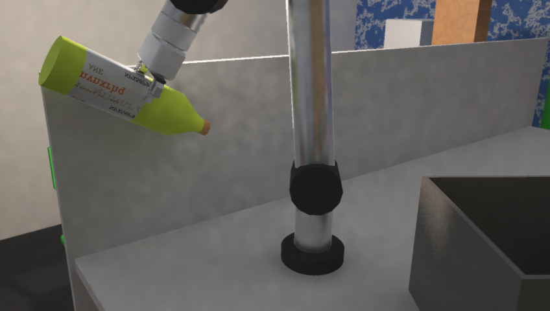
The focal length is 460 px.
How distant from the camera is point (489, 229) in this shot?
78.5 cm

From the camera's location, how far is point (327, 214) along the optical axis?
2.810 feet

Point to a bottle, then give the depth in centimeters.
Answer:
(116, 89), 76.7 centimeters

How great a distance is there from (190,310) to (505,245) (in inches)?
21.80

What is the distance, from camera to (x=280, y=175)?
46.56 inches

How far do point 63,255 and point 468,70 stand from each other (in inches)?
92.86

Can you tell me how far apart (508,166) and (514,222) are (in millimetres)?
776

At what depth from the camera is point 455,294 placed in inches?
24.78

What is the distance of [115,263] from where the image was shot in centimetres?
89.7

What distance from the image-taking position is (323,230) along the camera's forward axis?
0.864 metres

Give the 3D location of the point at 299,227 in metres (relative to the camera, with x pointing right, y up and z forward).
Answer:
(0.048, -0.137, 0.872)

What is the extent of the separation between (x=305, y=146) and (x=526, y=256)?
1.429ft

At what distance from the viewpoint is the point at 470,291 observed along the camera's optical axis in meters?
0.585

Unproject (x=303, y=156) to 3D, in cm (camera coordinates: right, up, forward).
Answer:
(5.2, -0.2, 82.1)

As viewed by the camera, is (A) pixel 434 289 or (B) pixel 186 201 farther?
(B) pixel 186 201

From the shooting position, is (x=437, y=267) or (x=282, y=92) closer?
(x=437, y=267)

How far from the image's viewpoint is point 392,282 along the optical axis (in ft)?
2.777

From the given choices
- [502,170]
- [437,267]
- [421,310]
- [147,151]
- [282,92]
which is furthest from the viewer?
[502,170]
